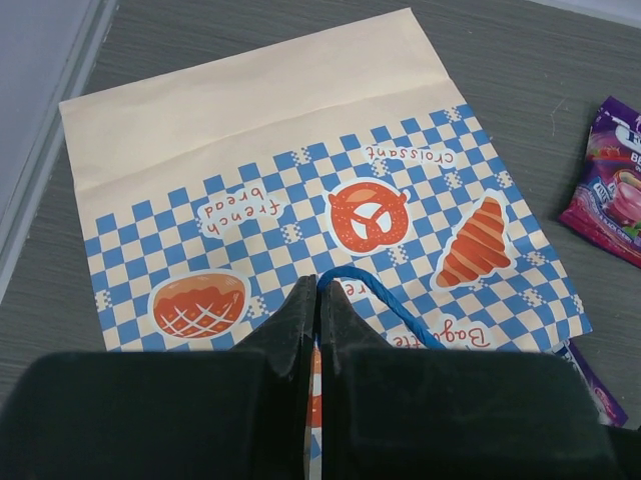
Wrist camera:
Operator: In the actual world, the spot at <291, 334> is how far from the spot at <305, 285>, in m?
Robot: 0.043 m.
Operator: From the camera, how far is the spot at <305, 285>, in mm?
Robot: 133 mm.
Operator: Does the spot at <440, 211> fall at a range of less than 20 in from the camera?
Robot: Yes.
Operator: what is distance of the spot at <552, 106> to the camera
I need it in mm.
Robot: 484 mm.
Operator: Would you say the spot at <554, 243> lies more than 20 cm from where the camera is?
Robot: Yes.
